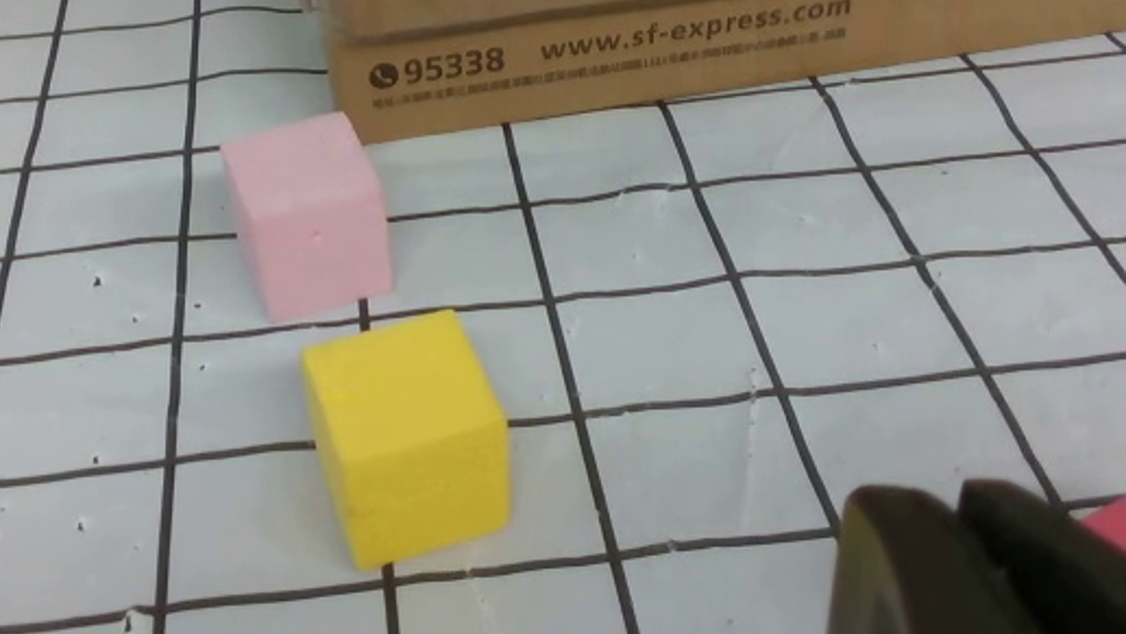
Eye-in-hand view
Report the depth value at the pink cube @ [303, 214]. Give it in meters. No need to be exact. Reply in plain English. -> The pink cube @ [303, 214] sits 0.32 m from the camera.
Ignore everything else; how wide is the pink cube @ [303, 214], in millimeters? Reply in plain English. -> To fit around the pink cube @ [303, 214], the fingers should spread 37 mm.
